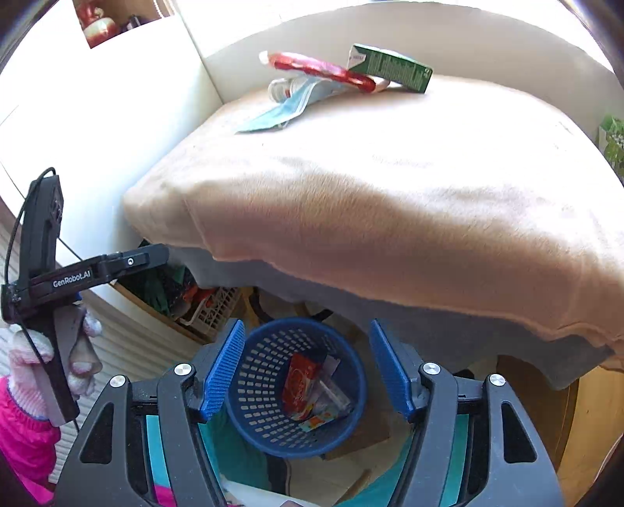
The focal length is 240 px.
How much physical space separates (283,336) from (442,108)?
44.8cm

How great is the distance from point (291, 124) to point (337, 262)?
15.9 centimetres

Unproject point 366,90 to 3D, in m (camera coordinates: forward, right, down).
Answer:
(0.253, 0.077, -0.223)

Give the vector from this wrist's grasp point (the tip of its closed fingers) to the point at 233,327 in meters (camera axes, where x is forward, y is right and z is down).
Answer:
(-0.027, -0.034, -0.006)

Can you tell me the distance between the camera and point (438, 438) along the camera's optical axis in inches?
1.62

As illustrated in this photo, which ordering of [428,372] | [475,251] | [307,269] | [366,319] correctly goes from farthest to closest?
[366,319], [307,269], [475,251], [428,372]

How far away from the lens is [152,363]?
0.684m

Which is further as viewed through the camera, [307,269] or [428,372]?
[307,269]

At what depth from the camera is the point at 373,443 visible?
16.49 inches

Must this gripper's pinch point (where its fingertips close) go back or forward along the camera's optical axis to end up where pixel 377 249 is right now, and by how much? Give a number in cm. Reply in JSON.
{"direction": "forward", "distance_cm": 2.6}

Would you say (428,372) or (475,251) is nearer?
(428,372)

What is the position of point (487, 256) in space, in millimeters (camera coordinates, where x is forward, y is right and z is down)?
(114, 108, -2)

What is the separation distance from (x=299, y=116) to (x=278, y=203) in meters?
0.142

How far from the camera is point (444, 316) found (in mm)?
184

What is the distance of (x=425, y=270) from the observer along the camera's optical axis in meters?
0.145

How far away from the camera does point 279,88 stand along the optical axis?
28.0 cm

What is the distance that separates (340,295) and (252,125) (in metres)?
0.238

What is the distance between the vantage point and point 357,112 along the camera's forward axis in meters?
0.207

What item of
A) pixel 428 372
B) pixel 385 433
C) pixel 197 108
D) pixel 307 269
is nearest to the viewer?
pixel 428 372

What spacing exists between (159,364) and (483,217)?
0.986m

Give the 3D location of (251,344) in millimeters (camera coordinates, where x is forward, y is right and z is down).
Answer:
(414, -103, 157)

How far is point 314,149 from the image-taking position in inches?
6.80

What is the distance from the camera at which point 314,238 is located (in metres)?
0.178

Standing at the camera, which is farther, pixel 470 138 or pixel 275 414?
pixel 275 414

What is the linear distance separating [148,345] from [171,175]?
68.3 cm

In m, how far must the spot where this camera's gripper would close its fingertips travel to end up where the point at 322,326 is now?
0.260

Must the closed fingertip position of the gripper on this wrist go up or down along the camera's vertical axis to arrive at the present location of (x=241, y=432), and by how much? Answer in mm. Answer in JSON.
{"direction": "down", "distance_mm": 251}
